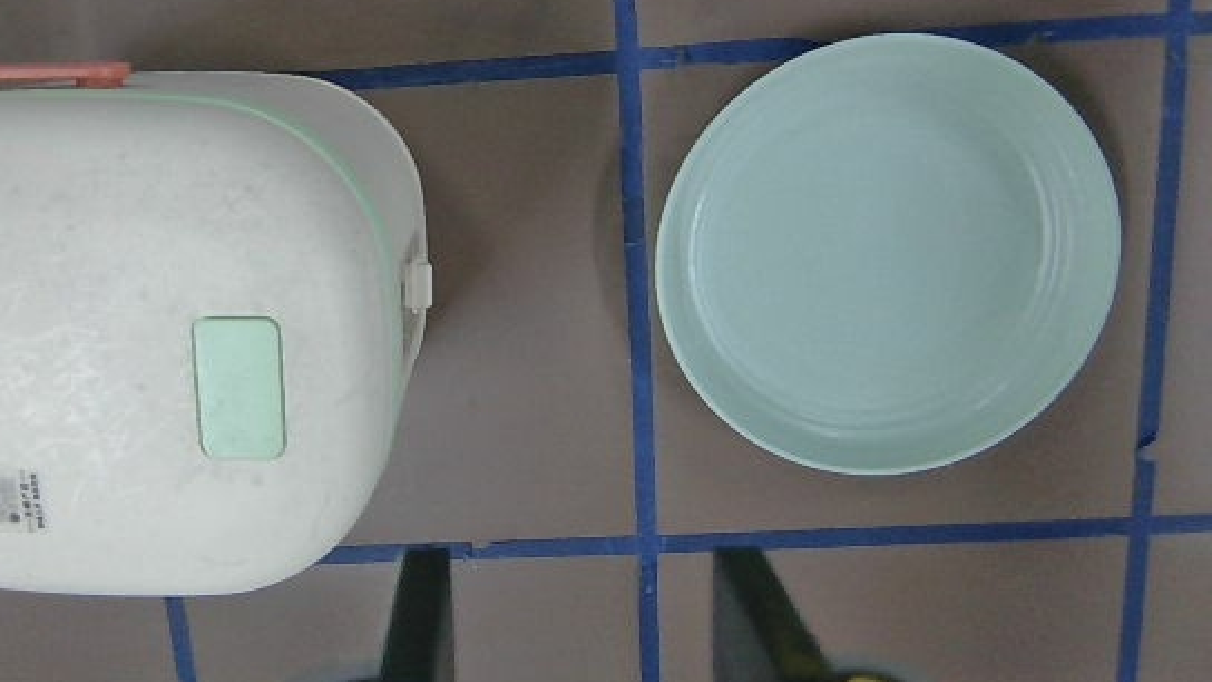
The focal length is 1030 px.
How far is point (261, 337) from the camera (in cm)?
30.3
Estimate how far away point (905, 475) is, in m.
0.500
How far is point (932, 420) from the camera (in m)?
0.478
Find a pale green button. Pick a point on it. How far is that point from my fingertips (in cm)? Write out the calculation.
Where the fingertips would meet: at (582, 614), depth: about 16.0 cm
Pale green button: at (235, 346), depth: about 30.4 cm
Forward = object depth - fingertip depth = 30.4 - 16.0 = 14.4 cm
Right of the fingertips: about -9.3 cm
Down from the fingertips: about -2.5 cm
Straight-line distance = sqrt(forward^2 + right^2 + down^2) = sqrt(14.4^2 + (-9.3)^2 + (-2.5)^2) = 17.3 cm
